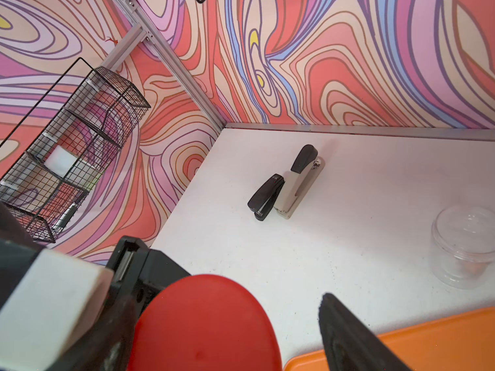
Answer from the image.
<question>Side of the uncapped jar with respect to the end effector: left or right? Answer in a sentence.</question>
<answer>I'm going with right.</answer>
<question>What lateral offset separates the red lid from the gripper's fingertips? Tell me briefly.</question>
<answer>Probably 1cm to the left.</answer>
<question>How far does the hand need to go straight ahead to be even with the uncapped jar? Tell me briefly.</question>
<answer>Approximately 11cm.</answer>
